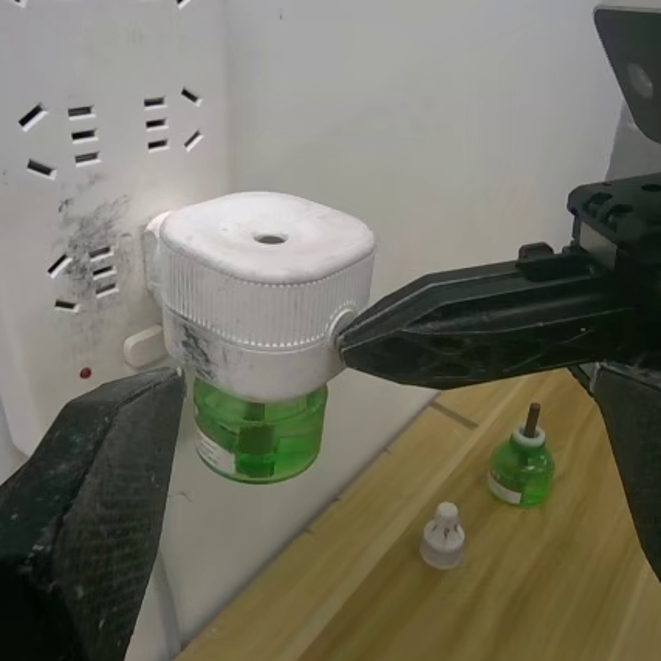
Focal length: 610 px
which way does the white cap seen at [443, 539] need to move to get to the green liquid bottle? left or right?
left
versus the green liquid bottle, is the white cap seen at [443, 539] farther or closer in camera depth?
farther
Is the white cap seen at [443, 539] narrow enough for the robot's fingers, which open to 4cm?
yep
